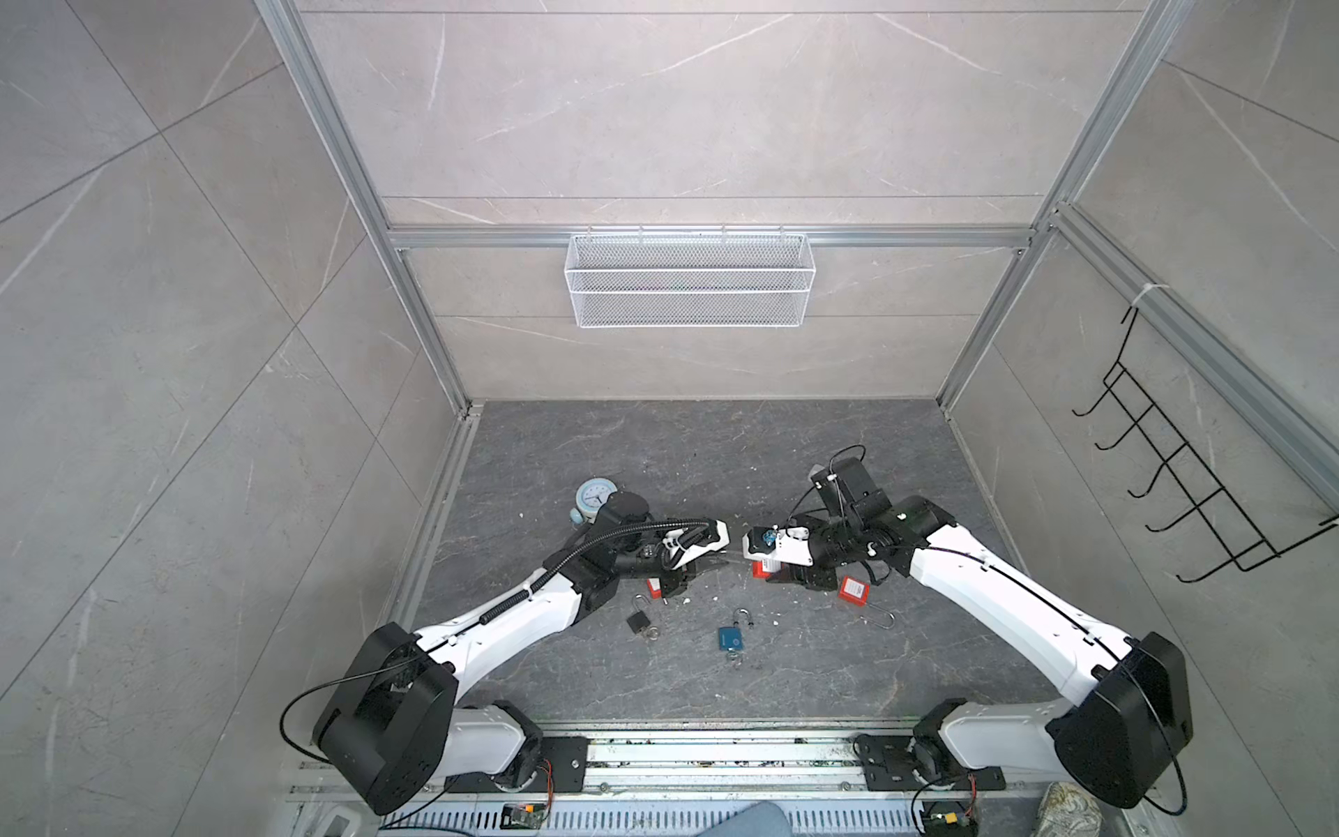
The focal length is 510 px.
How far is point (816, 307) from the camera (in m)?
1.062
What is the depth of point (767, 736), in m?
0.784
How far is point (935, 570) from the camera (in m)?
0.529
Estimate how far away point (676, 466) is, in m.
1.114
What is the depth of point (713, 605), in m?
0.911
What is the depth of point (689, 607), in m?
0.907
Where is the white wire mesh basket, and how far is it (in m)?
(641, 278), 0.919 m
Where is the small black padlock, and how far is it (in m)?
(639, 621), 0.893 m
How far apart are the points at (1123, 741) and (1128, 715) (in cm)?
2.3
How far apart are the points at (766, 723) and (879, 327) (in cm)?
82.0
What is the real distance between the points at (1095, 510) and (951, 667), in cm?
35.5
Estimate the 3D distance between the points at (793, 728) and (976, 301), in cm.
90.5
